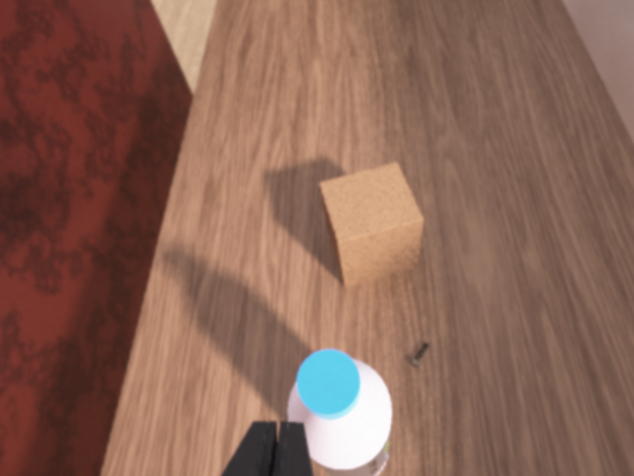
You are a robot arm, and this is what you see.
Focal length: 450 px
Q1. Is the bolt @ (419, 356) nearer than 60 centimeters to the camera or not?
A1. Yes

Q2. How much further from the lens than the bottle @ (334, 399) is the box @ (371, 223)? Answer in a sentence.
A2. The box @ (371, 223) is 17 centimeters farther back.

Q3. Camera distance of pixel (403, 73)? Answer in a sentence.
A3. It's about 60 centimeters away.

